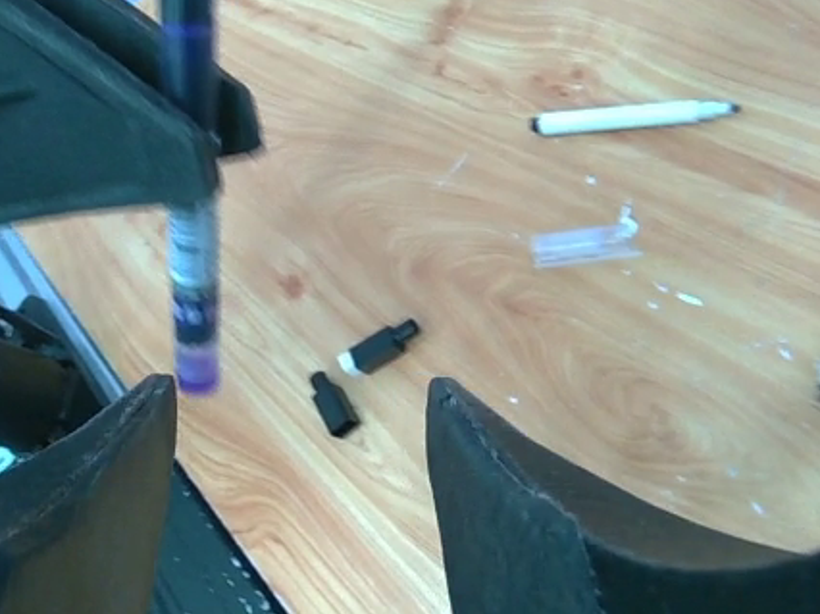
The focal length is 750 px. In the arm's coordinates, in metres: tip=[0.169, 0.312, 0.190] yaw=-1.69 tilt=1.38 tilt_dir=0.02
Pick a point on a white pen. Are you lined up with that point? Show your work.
White pen: pixel (682, 110)
Where the gripper would land, going straight down: (560, 526)
Offset right in the picture ≈ 0.078 m
Offset up in the picture ≈ 0.156 m
Picture right, in the arm's axes = (cos(yaw), sin(yaw)) = (cos(-1.69), sin(-1.69)) = (-0.119, -0.993)
Picture up, in the arm's axes = (-sin(yaw), cos(yaw)) = (0.993, -0.119)
Move = offset right · picture right + offset up · picture up = 0.078 · (-0.119, -0.993) + 0.156 · (0.993, -0.119) = (0.146, -0.096) m
Target = tip + move = (0.169, 0.312) + (0.146, -0.096) = (0.315, 0.216) m
Distance to move = √(0.146² + (-0.096)²) = 0.175 m
Lined up (within 0.02 m)? 0.175 ≥ 0.02, so no
